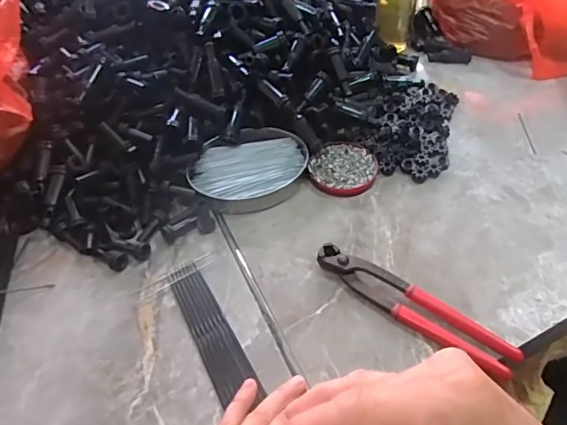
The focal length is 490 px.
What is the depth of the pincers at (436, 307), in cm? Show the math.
Edges: (317, 253), (510, 370)
Actual size ≈ 21.1 cm
Size in pixels = √((510 - 317)² + (370 - 253)²) = 226 px
Depth = focal length · actual size / size in pixels = 490 · 21.1 / 226 = 45.7 cm
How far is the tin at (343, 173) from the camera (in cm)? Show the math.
Edges: (307, 169), (378, 169)
Actual size ≈ 8.5 cm
Size in pixels = 378 - 307 = 71 px
Depth = focal length · actual size / size in pixels = 490 · 8.5 / 71 = 58.7 cm
